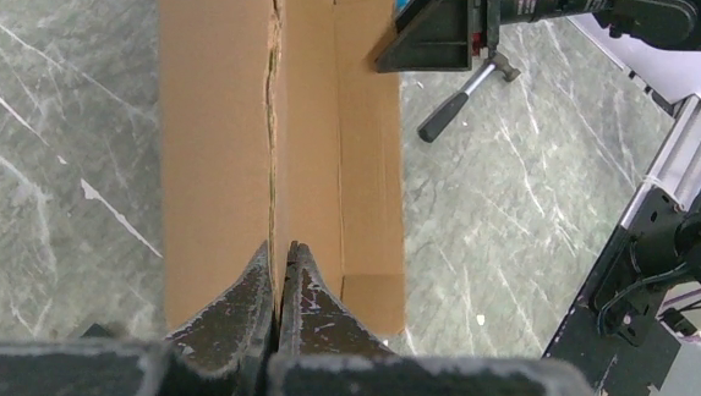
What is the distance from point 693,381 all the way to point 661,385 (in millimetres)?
46

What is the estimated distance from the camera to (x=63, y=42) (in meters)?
0.477

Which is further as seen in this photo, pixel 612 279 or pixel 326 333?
pixel 612 279

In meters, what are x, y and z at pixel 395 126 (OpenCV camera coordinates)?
(0.040, -0.066, 0.487)

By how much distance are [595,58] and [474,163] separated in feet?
0.903

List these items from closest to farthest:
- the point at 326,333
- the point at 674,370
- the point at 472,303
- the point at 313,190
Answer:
the point at 326,333 < the point at 313,190 < the point at 472,303 < the point at 674,370

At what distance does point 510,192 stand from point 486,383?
59.1 cm

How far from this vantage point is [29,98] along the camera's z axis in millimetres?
450

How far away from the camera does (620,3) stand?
0.413 metres

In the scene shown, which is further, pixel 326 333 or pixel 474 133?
pixel 474 133

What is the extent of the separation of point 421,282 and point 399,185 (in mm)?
106

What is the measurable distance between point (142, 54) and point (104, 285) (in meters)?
0.228

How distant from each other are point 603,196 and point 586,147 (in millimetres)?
64

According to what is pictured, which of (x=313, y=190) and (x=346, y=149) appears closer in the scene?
(x=313, y=190)

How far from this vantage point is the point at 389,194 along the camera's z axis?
485mm

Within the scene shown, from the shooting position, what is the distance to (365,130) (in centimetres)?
48.5

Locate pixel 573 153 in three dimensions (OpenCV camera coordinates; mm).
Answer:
(266, -54, 654)

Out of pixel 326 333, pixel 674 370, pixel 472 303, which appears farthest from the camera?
pixel 674 370

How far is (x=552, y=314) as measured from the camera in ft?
1.861

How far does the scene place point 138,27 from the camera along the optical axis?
51.0 centimetres

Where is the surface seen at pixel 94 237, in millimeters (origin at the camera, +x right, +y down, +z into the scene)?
(-217, 34, 432)

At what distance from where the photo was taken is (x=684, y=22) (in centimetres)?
39.0

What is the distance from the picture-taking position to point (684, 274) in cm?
56.2
